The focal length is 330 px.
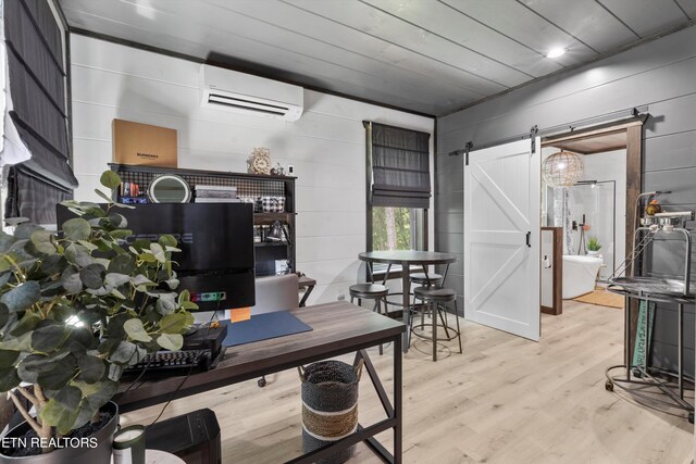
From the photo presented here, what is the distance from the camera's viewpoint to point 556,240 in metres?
4.47

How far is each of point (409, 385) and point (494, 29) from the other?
2.88 meters

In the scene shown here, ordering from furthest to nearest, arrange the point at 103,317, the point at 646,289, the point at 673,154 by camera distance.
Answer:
the point at 673,154 → the point at 646,289 → the point at 103,317

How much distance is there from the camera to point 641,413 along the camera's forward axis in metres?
2.17

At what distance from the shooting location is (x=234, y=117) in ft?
10.5

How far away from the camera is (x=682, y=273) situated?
2.50 meters

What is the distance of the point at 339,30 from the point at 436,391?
2882 millimetres

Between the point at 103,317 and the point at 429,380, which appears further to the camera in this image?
the point at 429,380

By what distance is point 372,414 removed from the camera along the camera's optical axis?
7.17ft

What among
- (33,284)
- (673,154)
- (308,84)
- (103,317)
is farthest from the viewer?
(308,84)

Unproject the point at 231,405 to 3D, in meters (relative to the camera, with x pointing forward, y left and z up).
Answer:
(2.32, 0.83, -1.23)

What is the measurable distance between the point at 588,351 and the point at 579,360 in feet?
0.95

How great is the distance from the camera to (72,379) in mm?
638

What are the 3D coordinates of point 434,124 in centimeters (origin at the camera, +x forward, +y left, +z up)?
(460, -122, 151)

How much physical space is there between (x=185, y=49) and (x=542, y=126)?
3.52 m

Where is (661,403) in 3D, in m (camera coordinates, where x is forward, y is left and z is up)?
(2.28, -2.18, -1.20)

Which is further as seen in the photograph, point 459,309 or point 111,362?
point 459,309

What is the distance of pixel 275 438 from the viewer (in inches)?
76.9

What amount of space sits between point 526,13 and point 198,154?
9.50 feet

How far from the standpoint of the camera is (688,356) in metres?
2.50

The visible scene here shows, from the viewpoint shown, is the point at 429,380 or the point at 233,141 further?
the point at 233,141

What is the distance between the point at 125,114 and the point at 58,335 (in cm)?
276

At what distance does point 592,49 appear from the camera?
9.32ft
